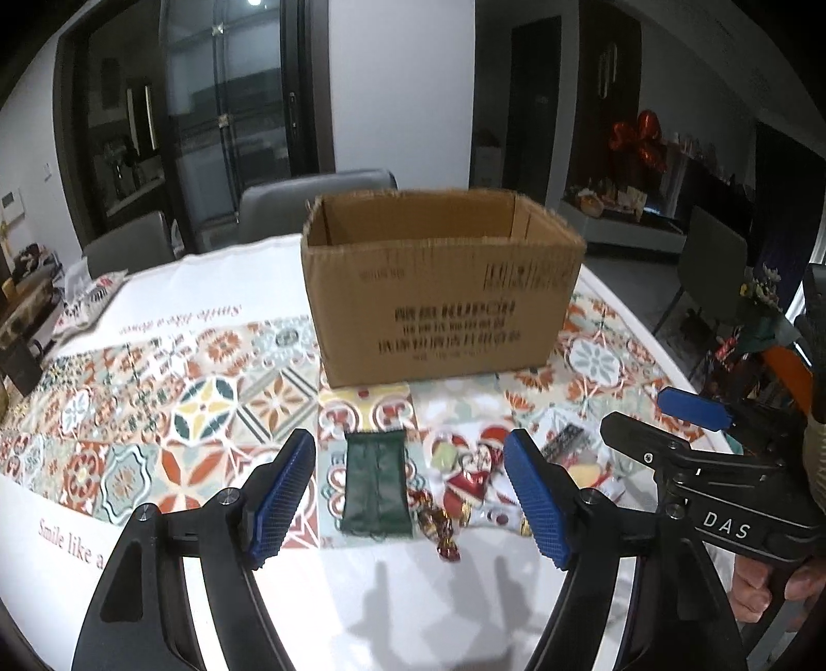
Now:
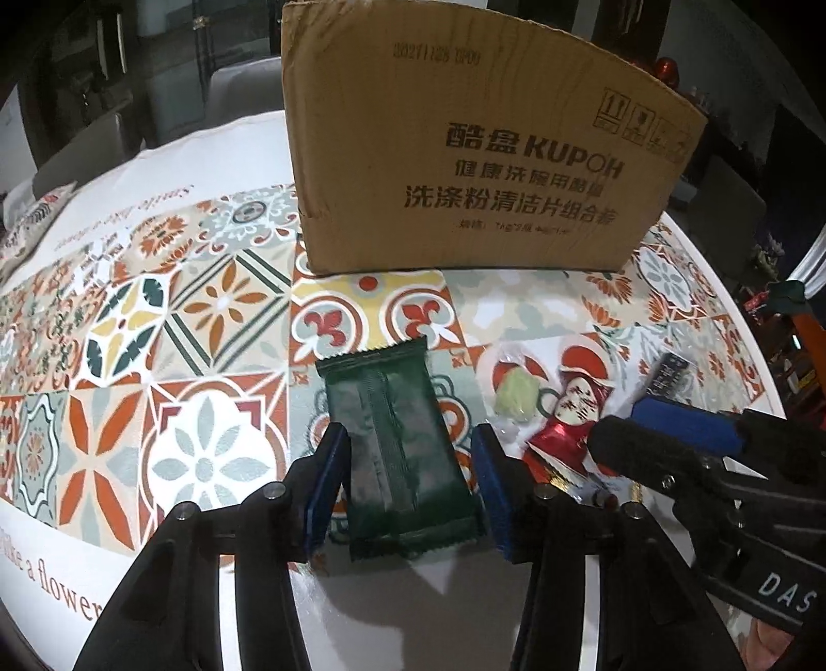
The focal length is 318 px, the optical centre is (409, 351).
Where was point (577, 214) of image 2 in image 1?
[491, 339]
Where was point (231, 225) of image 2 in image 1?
[275, 347]
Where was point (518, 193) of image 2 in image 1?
[444, 337]
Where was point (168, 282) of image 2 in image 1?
[235, 384]
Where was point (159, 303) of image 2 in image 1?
[230, 397]
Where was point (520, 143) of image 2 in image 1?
[438, 311]
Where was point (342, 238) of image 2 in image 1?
[346, 369]
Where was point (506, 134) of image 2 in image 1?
[428, 308]
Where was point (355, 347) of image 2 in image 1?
[355, 430]
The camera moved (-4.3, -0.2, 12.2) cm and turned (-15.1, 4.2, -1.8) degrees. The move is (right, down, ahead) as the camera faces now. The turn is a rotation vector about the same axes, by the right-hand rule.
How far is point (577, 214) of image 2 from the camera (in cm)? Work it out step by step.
Same point in image 1: (491, 339)
Lens distortion: too large to triangulate
Estimated depth ≈ 15.5 cm
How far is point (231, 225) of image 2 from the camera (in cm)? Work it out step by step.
Same point in image 1: (275, 347)
Lens distortion: too large to triangulate
Estimated depth ≈ 20.7 cm
